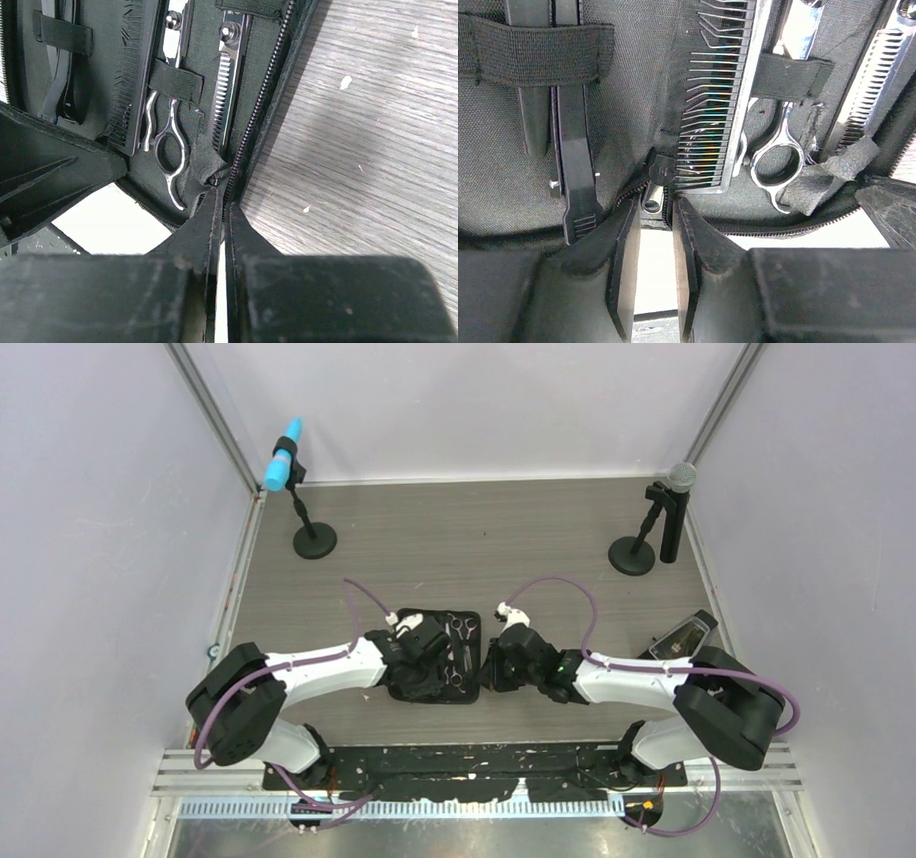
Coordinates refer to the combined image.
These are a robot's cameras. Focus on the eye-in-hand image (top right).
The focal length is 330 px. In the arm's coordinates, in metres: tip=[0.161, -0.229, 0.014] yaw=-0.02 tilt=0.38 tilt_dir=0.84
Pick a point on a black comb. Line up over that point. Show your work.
Black comb: pixel (725, 80)
Going straight down, the gripper lands at: (653, 203)
Offset right in the image ≈ 0.024 m
Offset up in the image ≈ 0.060 m
Image right, in the arm's axes = (cos(yaw), sin(yaw)) = (cos(-0.02), sin(-0.02)) = (1.000, -0.020)
Image up, in the arm's axes = (-sin(yaw), cos(yaw)) = (0.020, 1.000)
Move = offset right × image right + offset up × image up = 0.024 × (1.000, -0.020) + 0.060 × (0.020, 1.000) = (0.025, 0.060) m
New position = tip + move = (0.161, -0.229) + (0.025, 0.060) = (0.186, -0.169) m
Distance to move = √(0.025² + 0.060²) = 0.065 m
Already lined up (within 0.02 m)? 0.065 ≥ 0.02, so no
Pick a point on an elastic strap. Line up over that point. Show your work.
Elastic strap: pixel (529, 49)
Going straight down, the gripper lands at: (653, 203)
Offset right in the image ≈ -0.037 m
Offset up in the image ≈ 0.077 m
Image right, in the arm's axes = (cos(yaw), sin(yaw)) = (cos(-0.02), sin(-0.02)) = (1.000, -0.020)
Image up, in the arm's axes = (-sin(yaw), cos(yaw)) = (0.020, 1.000)
Move = offset right × image right + offset up × image up = -0.037 × (1.000, -0.020) + 0.077 × (0.020, 1.000) = (-0.035, 0.078) m
New position = tip + move = (0.161, -0.229) + (-0.035, 0.078) = (0.126, -0.151) m
Distance to move = √((-0.035)² + 0.078²) = 0.085 m
Already lined up (within 0.02 m)? 0.085 ≥ 0.02, so no
